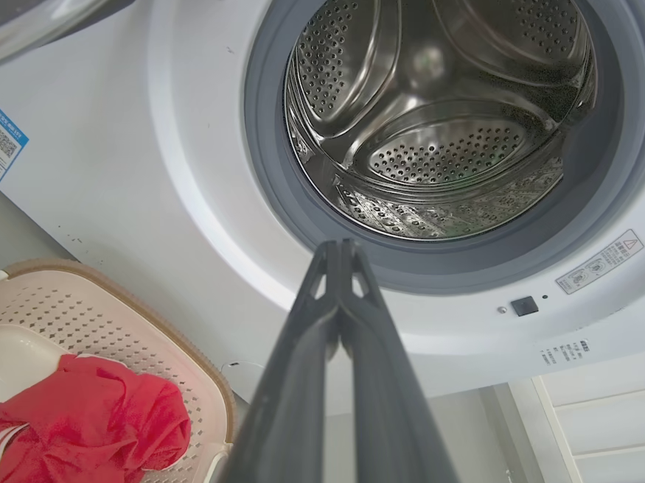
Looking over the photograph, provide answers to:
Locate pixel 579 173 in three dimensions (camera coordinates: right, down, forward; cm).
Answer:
(24.3, -6.4, 32.5)

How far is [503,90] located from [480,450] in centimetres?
132.5

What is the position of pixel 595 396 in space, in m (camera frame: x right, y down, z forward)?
(1.341, 0.768, 1.700)

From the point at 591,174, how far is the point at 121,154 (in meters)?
0.44

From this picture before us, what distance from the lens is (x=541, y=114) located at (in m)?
0.61

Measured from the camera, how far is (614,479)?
1637 mm

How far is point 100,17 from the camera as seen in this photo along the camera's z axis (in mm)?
234

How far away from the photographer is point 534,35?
1.760 ft

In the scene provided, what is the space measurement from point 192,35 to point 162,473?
0.47m

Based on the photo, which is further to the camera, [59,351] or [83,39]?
[59,351]

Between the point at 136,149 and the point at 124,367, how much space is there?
0.805 feet

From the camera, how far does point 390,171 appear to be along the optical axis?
2.405ft

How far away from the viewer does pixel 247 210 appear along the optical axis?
0.40 m

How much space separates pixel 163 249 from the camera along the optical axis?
43.5 centimetres

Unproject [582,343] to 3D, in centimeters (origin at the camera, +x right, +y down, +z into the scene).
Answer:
(27.3, 10.8, 36.5)

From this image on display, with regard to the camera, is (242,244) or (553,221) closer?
(553,221)

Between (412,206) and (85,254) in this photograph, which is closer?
(85,254)

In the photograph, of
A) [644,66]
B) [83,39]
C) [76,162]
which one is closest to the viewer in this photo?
[644,66]

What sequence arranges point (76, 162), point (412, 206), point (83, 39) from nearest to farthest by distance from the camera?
point (83, 39) → point (76, 162) → point (412, 206)

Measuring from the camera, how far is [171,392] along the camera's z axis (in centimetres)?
44.5

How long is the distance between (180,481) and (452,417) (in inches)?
41.43

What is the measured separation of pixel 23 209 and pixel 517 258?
57.4cm

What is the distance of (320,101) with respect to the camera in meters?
0.69
